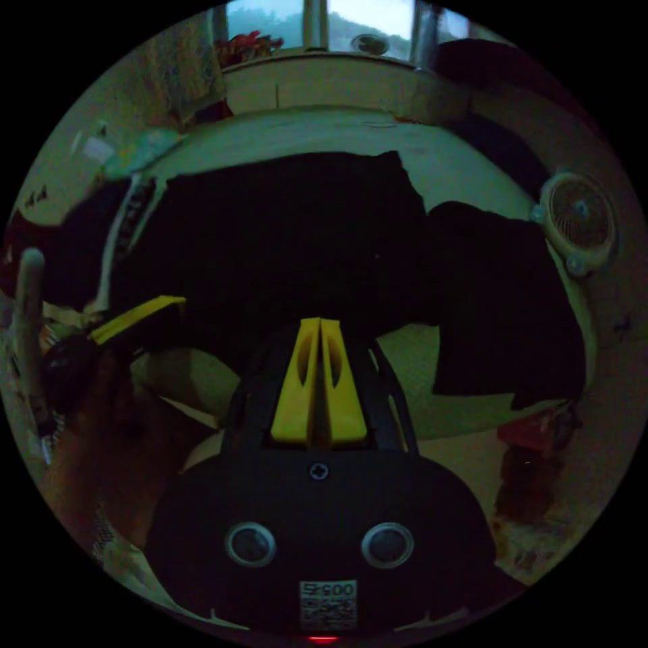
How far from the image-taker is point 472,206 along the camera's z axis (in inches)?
10.08

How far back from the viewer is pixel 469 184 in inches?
13.71

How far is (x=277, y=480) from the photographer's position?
0.042 metres

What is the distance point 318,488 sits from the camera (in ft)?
0.134

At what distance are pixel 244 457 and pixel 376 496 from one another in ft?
0.132

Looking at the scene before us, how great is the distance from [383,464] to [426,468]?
0.015 meters

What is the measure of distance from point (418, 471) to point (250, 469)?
0.051 m

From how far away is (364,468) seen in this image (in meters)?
0.045

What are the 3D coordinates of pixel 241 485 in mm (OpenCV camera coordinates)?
(-24, 44, 40)

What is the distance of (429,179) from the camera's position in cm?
34.1

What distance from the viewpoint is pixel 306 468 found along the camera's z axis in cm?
4.5

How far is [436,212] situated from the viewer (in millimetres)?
272

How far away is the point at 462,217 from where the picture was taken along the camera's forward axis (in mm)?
258

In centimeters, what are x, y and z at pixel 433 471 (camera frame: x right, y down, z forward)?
(3.4, 4.5, 4.4)

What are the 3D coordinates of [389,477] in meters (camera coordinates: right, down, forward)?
(0.018, 0.043, 0.043)

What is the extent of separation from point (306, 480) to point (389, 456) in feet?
0.084
